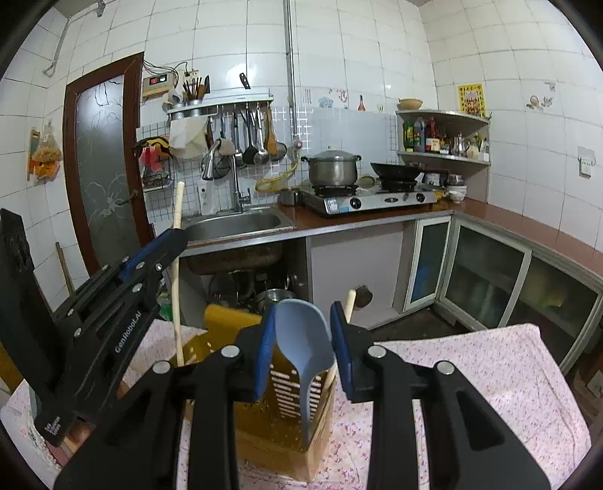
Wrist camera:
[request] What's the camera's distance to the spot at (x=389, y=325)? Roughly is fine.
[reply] 1.35 m
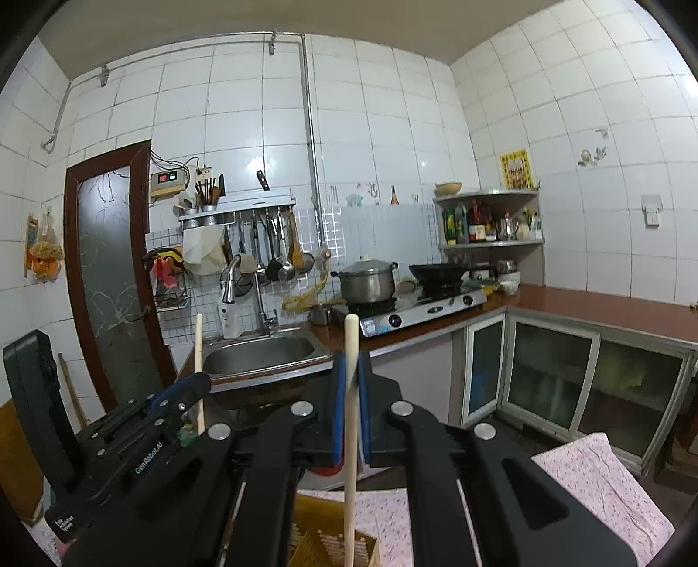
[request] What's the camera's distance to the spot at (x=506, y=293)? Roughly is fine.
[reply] 1.46 m
